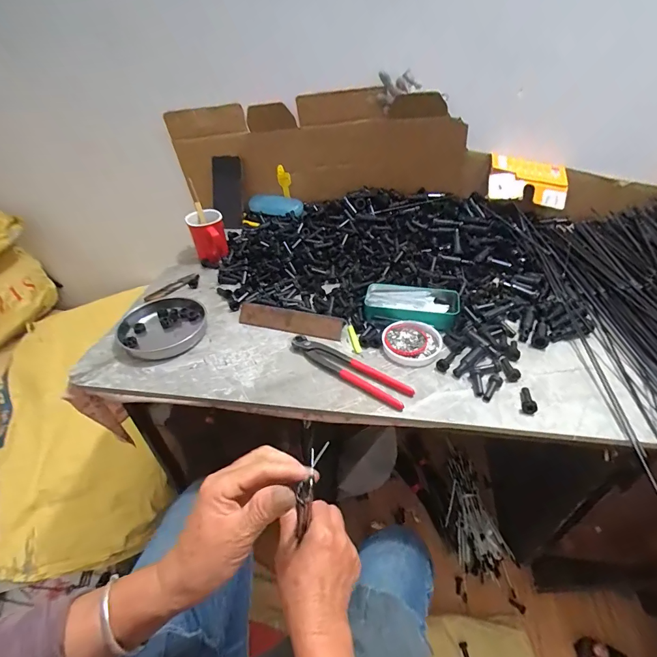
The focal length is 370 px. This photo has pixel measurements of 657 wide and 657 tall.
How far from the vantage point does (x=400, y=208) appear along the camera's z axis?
86.5 centimetres

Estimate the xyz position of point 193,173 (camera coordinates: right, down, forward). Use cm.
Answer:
(-38.3, -43.8, 105.1)

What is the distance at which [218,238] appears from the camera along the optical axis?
0.785 m

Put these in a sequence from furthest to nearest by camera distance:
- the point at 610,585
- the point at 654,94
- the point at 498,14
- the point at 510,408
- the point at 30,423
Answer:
the point at 30,423
the point at 610,585
the point at 654,94
the point at 498,14
the point at 510,408

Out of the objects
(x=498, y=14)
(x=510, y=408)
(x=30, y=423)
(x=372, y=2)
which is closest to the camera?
(x=510, y=408)

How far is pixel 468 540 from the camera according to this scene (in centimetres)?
108.3

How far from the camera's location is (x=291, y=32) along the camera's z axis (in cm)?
52.2

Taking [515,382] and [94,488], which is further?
[94,488]

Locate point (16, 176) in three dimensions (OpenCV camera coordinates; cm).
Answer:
(-90.8, -44.3, 108.2)

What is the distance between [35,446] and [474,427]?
111.8 cm

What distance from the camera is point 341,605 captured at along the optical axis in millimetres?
354

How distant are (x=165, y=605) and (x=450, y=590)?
1.022 metres

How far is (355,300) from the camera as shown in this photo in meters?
0.682

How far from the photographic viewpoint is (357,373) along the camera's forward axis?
54.5 cm

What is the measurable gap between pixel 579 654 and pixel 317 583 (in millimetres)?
984

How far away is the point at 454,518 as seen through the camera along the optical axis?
1170 mm

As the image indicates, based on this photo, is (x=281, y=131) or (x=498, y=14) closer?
(x=498, y=14)

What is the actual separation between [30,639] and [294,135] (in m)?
0.960

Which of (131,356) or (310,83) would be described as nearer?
(131,356)

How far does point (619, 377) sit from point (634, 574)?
0.645m

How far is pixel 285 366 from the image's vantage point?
0.575 meters

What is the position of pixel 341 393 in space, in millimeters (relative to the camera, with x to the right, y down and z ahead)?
(19, 92, 528)

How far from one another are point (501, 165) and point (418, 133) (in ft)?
0.664
